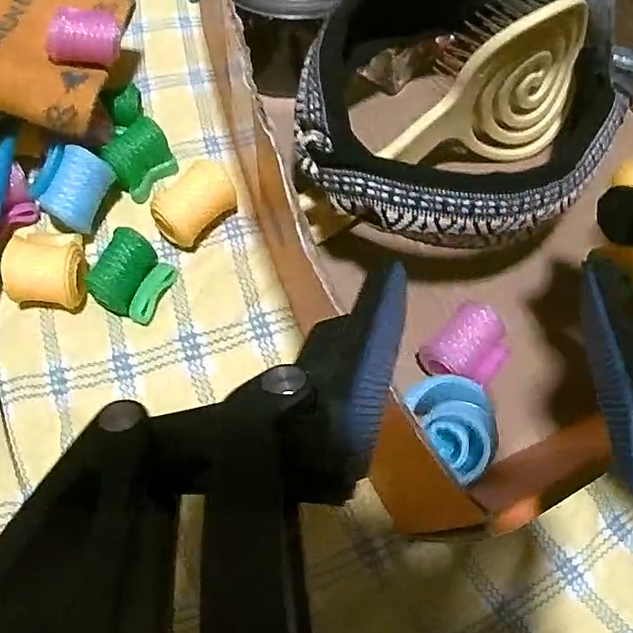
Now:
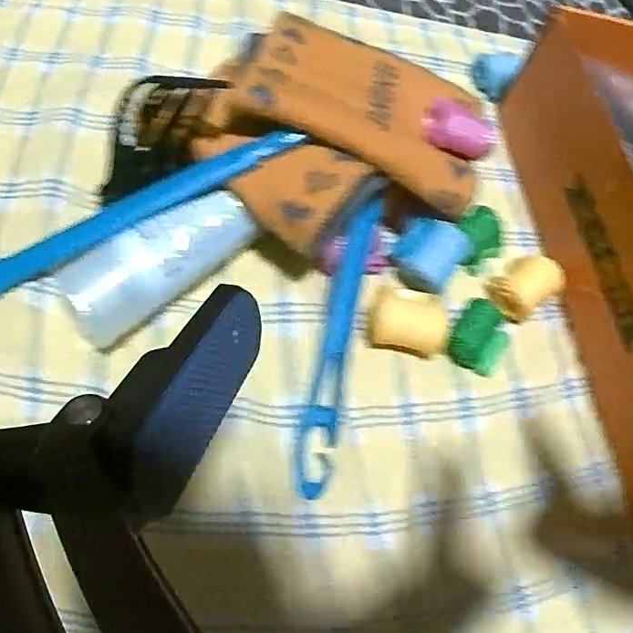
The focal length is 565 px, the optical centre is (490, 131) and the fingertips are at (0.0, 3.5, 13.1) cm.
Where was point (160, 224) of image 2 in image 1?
out of view
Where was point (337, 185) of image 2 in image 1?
out of view
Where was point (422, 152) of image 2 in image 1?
[32, 72]
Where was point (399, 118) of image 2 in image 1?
[14, 43]
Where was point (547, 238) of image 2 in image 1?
[236, 137]
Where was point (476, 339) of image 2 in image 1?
[118, 279]
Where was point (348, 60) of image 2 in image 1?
out of view
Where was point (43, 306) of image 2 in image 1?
out of view
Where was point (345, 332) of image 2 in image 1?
out of view
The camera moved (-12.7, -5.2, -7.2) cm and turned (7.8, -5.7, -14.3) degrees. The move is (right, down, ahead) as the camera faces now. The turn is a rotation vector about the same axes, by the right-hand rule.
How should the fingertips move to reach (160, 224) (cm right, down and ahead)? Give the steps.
Same point in image 1: out of view, so can't triangulate
Estimated depth ≈ 19.6 cm
Right of the camera ≈ -13.2 cm
Down from the camera ≈ 3.7 cm
From the fingertips = (right, down, depth) - fingertips = (-13.2, 3.7, 19.6) - (0.0, 3.5, 13.1) = (-13.2, 0.2, 6.5) cm
If I closed now, would that point be between the fingertips? no
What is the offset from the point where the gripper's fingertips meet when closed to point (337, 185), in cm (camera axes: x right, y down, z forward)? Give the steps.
Same point in image 1: out of view, so can't triangulate
Estimated depth ≈ 22.6 cm
Right of the camera ≈ -6.3 cm
Down from the camera ≈ 2.2 cm
From the fingertips = (right, down, depth) - fingertips = (-6.3, 2.2, 22.6) - (0.0, 3.5, 13.1) = (-6.3, -1.3, 9.5) cm
If I closed now, would that point be between the fingertips? no
